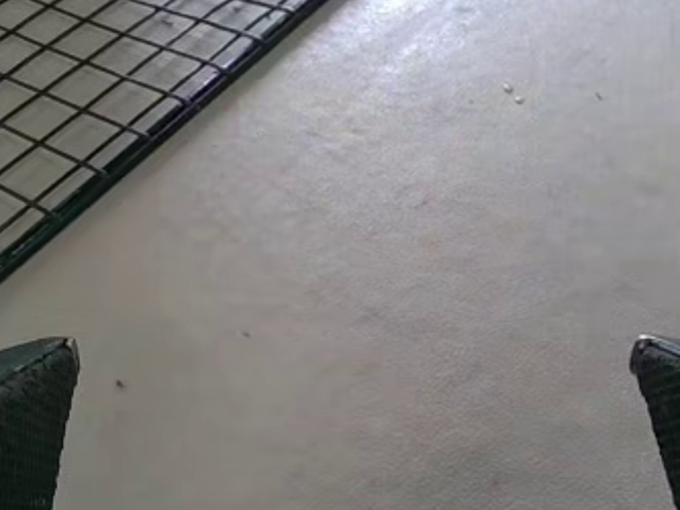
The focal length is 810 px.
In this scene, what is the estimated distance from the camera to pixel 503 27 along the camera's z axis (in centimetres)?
22.3

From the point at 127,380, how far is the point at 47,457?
0.06 meters

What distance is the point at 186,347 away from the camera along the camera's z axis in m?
0.15

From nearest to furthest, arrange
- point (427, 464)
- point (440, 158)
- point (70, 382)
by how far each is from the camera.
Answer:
point (70, 382) → point (427, 464) → point (440, 158)

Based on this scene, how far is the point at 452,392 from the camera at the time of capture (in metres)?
0.15

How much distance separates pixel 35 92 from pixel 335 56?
75mm

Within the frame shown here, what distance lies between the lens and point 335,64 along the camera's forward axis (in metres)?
0.21

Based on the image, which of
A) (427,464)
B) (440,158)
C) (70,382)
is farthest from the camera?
(440,158)

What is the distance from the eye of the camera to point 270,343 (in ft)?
0.50

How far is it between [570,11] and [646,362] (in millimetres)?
152

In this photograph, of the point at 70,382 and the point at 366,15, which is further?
the point at 366,15

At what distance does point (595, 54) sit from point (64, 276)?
0.14 m

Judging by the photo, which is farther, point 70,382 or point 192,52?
point 192,52

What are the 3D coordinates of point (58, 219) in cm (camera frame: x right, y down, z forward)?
(-5.9, -0.7, 16.6)

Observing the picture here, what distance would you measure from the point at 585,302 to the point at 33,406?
111 millimetres

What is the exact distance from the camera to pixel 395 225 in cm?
17.3

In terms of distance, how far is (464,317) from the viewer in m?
0.16

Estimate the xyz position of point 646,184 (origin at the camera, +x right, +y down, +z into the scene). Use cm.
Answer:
(6.7, -1.5, 18.3)

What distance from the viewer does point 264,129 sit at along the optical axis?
0.19 metres

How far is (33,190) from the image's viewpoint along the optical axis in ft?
0.56

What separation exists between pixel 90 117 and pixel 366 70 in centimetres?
6.9

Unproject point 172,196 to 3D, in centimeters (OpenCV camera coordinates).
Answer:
(-3.6, -1.3, 17.6)
